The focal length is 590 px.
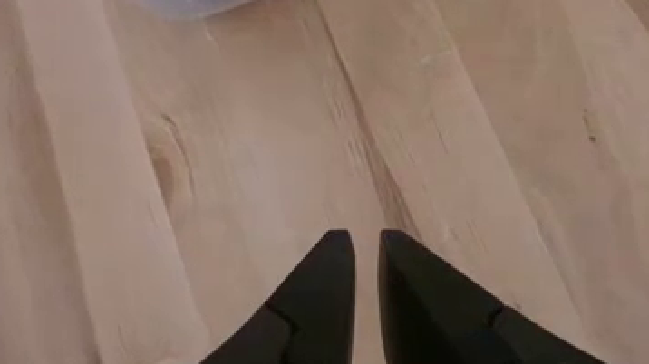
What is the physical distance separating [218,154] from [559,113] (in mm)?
143

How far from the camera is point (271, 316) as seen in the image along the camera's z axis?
73 mm

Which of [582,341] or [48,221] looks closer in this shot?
[582,341]

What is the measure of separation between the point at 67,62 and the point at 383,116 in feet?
0.484

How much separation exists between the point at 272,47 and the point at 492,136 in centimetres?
10.2

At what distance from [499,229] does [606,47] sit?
0.289 ft

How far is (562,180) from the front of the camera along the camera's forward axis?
0.237 metres

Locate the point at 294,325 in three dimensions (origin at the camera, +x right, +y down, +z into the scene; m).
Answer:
(-0.004, 0.017, 0.070)

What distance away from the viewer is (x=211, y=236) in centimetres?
24.9

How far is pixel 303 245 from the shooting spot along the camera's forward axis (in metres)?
0.244

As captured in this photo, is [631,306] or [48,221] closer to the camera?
[631,306]

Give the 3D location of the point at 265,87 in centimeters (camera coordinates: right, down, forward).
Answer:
(-2.6, -4.1, 25.6)

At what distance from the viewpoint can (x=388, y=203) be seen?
243 mm

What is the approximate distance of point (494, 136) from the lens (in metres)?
0.242

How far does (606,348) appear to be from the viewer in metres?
0.226

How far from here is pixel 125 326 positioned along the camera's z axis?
0.814ft

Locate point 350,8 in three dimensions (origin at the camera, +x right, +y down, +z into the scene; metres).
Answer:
(0.011, -0.077, 0.257)

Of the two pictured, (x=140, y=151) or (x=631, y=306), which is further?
(x=140, y=151)

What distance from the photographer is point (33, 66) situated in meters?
0.270

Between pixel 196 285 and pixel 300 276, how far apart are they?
17.1 centimetres

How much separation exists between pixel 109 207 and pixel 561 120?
19.4cm
